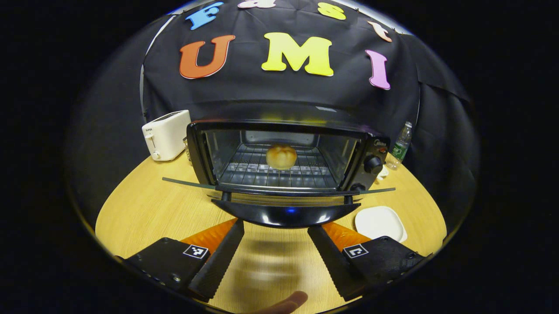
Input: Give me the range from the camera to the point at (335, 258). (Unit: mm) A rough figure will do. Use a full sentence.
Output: From the viewpoint of this photo, the point at (335, 258) is 64 mm away.
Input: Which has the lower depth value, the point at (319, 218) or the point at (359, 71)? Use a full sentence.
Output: The point at (319, 218) and the point at (359, 71) differ in depth, and the closer of them is the point at (319, 218).
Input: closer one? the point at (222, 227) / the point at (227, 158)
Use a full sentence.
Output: Of the two, the point at (222, 227) and the point at (227, 158), the one nearest the camera is the point at (222, 227).
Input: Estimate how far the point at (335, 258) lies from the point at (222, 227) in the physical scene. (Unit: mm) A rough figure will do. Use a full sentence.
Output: Between the point at (222, 227) and the point at (335, 258), the distance is 103 mm.
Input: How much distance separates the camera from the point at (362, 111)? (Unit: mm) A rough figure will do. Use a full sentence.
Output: Along the camera's viewing axis, the point at (362, 111) is 541 mm out.
